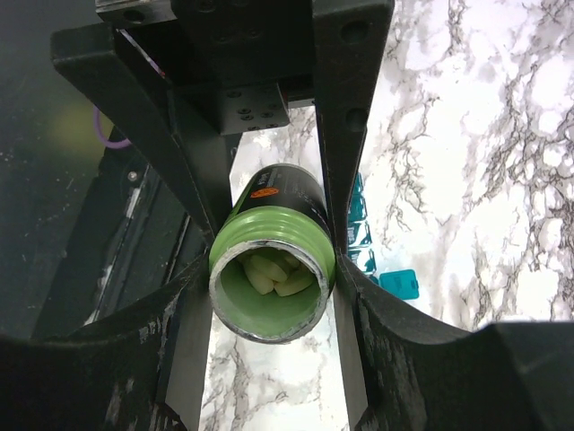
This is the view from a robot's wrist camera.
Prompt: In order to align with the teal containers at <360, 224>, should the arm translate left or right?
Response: Right

